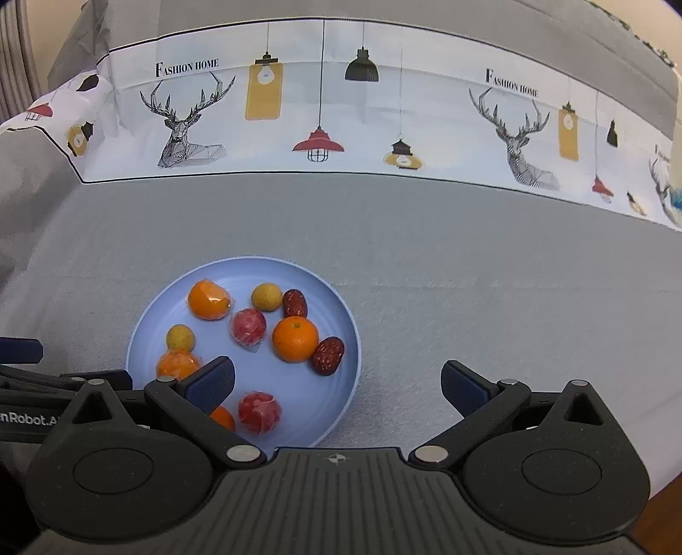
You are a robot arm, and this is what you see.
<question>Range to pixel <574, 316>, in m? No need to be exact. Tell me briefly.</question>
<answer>Its depth is about 0.31 m.</answer>
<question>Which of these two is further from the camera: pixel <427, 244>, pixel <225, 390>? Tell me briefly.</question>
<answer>Pixel <427, 244> is further away.</answer>
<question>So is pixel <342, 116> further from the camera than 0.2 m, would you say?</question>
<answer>Yes.</answer>
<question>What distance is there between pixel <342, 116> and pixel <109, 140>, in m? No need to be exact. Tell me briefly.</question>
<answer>Around 0.46 m, point to point.</answer>
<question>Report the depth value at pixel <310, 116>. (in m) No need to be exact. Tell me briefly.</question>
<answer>I'd estimate 0.48 m.</answer>
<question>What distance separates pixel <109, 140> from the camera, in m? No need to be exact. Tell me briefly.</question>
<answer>Roughly 0.46 m from the viewpoint.</answer>
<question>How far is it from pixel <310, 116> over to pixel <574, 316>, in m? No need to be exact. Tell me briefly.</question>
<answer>I get 0.49 m.</answer>
